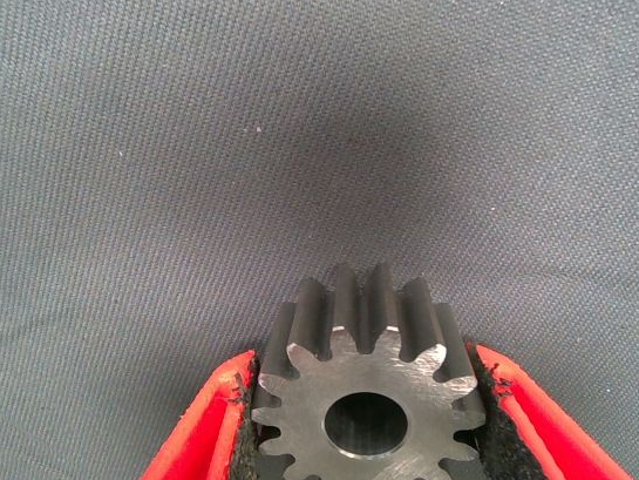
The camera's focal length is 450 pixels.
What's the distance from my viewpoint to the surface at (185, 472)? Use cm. 7
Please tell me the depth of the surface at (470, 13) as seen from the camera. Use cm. 8
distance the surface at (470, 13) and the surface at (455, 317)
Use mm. 60
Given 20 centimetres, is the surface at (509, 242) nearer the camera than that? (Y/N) Y
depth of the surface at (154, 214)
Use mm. 95
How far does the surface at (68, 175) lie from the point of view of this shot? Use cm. 9
